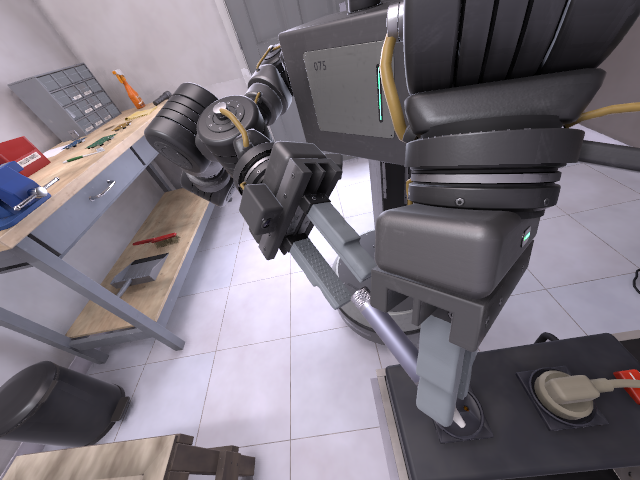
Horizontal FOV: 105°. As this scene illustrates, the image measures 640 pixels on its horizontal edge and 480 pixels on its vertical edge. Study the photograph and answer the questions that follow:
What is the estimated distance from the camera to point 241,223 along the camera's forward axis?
1.99 metres

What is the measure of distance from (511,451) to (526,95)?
275 mm

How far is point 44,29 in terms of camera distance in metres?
1.50

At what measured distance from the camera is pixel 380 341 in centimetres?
101.4

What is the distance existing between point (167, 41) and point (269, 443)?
7.818 ft

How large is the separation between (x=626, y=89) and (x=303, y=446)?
2.55 m

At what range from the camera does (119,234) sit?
1705 millimetres

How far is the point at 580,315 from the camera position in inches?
39.21

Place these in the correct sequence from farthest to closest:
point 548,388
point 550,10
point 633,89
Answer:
point 633,89
point 548,388
point 550,10

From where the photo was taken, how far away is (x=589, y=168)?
1552 mm

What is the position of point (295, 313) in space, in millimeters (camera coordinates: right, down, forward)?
(-131, 392, 1297)

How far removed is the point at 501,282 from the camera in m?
0.10

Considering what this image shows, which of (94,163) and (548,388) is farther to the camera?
(94,163)

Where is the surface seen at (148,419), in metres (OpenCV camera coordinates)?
(-0.768, 0.804, 1.090)

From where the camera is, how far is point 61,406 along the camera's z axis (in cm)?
93.3

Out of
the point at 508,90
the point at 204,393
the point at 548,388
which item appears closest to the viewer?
the point at 508,90

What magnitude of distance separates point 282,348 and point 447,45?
1.26 metres

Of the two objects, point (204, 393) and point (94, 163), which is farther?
point (204, 393)

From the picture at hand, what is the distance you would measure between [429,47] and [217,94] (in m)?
2.22

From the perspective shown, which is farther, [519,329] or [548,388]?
[519,329]

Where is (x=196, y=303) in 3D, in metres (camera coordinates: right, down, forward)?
(-0.762, 0.392, 1.500)

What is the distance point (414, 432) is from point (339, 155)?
0.30 meters

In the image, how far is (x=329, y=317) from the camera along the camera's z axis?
4.060 ft
